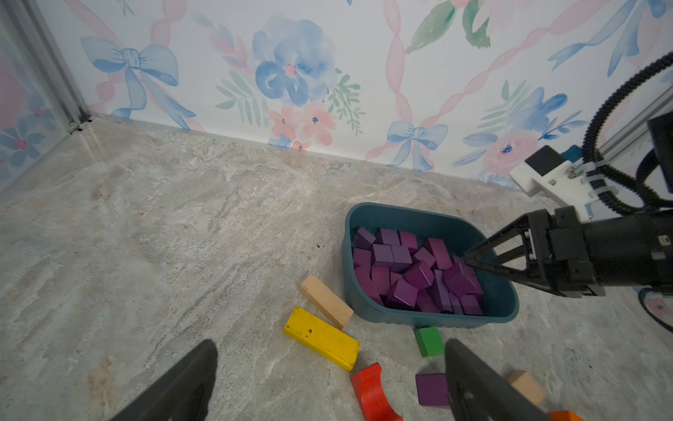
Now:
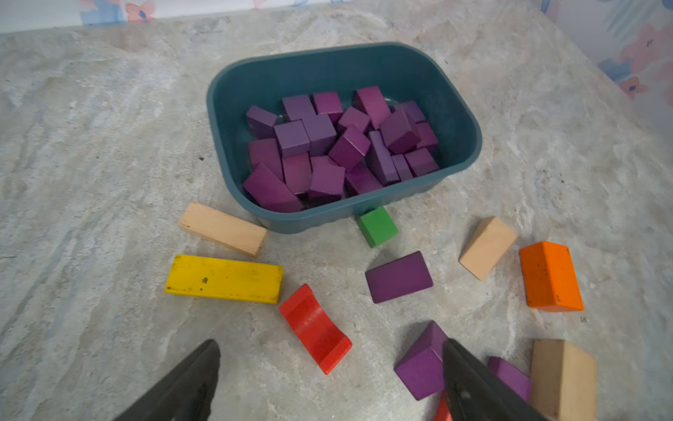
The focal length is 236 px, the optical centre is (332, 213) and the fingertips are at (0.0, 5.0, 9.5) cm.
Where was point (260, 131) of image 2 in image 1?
[362, 243]
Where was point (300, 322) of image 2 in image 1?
[365, 394]
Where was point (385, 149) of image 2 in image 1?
[443, 285]
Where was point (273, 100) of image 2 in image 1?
[374, 227]
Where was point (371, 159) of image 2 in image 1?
[433, 289]
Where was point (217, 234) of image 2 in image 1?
[322, 301]
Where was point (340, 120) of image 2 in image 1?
[415, 254]
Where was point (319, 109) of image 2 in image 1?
[402, 242]
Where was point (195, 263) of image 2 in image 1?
[306, 316]
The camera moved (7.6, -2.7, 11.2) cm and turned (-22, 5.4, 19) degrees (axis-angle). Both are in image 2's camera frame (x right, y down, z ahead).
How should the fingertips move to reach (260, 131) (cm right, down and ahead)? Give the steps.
In image 1: (362, 243)
Lens distortion: small
Without the rotation = (362, 243) rotated by (22, -5.4, -19) degrees = (333, 144)
Disparity in x = 333 - 260 = 73 px
Pixels from centre = 333 - 332 = 1 px
Depth = (focal length * move right - pixels from centre * move ahead) / disparity = (236 * 7.6 - 1 * 11.2) / 73 = (1793.6 - 11.2) / 73 = 1782.4 / 73 = 24.4 cm
Right of the camera ≈ -7.4 cm
Down from the camera ≈ -8.0 cm
Offset = (right, down, depth) - fingertips = (-7.4, -8.0, 24.4) - (0.0, 5.0, 9.5) = (-7.4, -13.0, 14.9) cm
Between the fingers? no
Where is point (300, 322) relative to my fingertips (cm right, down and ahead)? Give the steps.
In image 1: (365, 394)
Lens distortion: small
Without the rotation = (365, 394) rotated by (22, -5.4, -19) degrees = (372, 266)
Disparity in x = 372 - 300 = 72 px
Pixels from centre = 372 - 332 = 40 px
Depth = (focal length * move right - pixels from centre * move ahead) / disparity = (236 * 7.6 - 40 * 11.2) / 72 = (1793.6 - 448) / 72 = 1345.6 / 72 = 18.7 cm
Right of the camera ≈ -2.4 cm
Down from the camera ≈ 8.0 cm
Offset = (right, down, depth) - fingertips = (-2.4, 8.0, 18.7) - (0.0, 5.0, 9.5) = (-2.4, 3.0, 9.2) cm
Between the fingers? no
